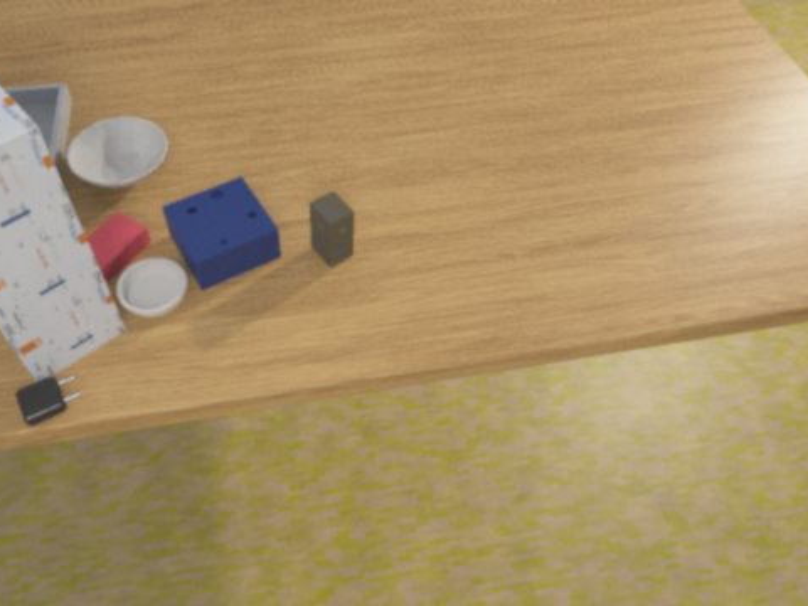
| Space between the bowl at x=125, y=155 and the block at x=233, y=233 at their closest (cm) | 6.5 cm |
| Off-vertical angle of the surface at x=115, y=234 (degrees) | 90 degrees |
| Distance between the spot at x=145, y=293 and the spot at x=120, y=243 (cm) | 6.1 cm |
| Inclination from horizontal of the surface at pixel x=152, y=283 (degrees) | 1 degree |
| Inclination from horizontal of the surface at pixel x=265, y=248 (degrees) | 90 degrees |
